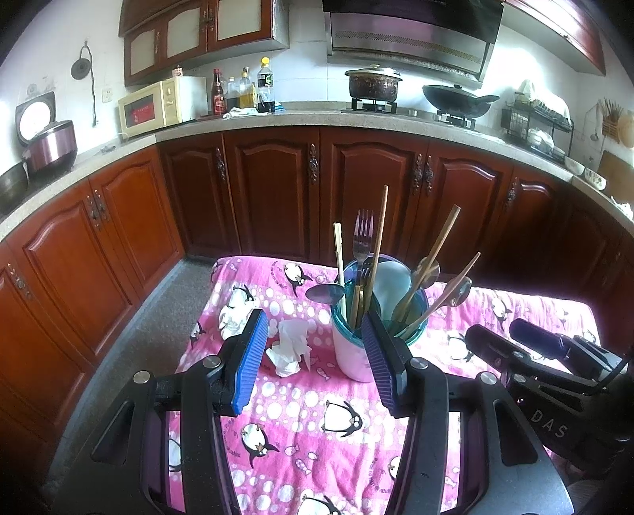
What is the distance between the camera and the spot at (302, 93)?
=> 117.4 centimeters
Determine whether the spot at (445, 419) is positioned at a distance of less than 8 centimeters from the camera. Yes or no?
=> yes
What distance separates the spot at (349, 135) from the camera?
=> 79.3 centimeters
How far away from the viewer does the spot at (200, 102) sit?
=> 112.2 centimeters
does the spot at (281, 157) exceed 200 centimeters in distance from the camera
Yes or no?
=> no
